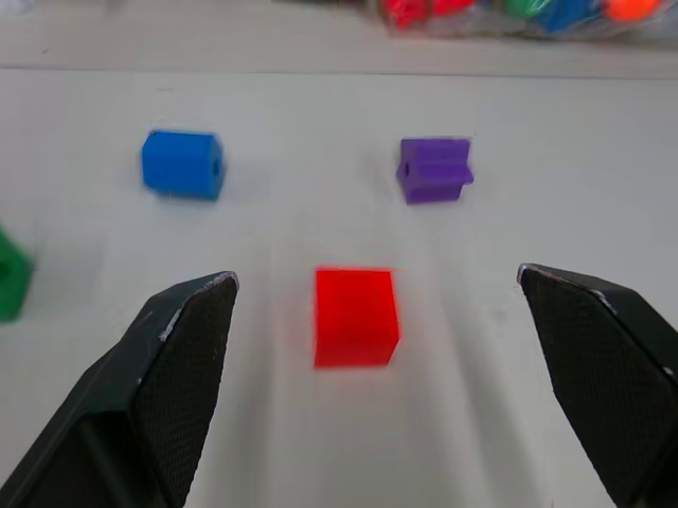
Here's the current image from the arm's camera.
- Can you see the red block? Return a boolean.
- True
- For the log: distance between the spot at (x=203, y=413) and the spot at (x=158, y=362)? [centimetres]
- 2.1 centimetres.
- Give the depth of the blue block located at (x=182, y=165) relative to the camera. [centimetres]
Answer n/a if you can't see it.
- 19.7 centimetres.
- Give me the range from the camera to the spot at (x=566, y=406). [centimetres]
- 8.3 centimetres.
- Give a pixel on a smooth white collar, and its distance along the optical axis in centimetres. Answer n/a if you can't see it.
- n/a
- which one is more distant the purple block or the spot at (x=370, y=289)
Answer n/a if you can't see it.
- The purple block.
